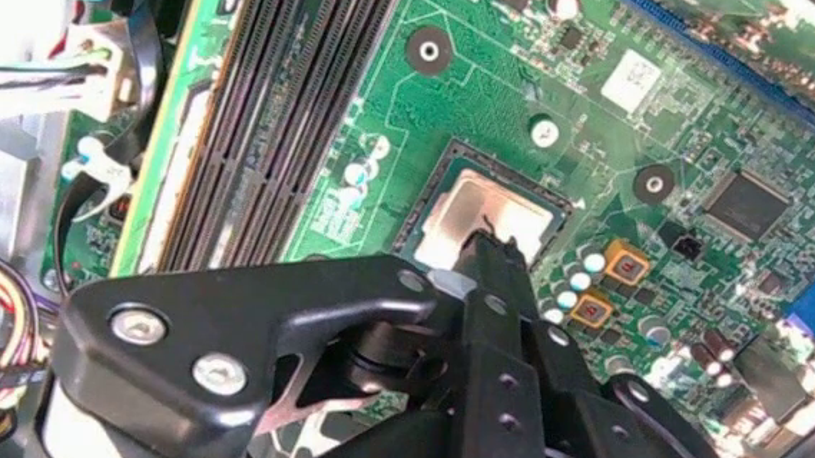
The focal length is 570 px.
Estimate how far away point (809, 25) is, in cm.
8.3
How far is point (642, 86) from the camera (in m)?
0.154
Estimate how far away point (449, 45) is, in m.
0.149
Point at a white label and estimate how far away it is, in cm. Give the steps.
Location: (636, 75)
Endpoints: (614, 71), (648, 93)
Size in pixels = sqrt((648 - 614)**2 + (93 - 71)**2) = 40 px
Physical size ~ 1.1 cm
Distance from the camera = focal length * physical size / size in pixels = 570 * 1.1 / 40 = 15.7 cm
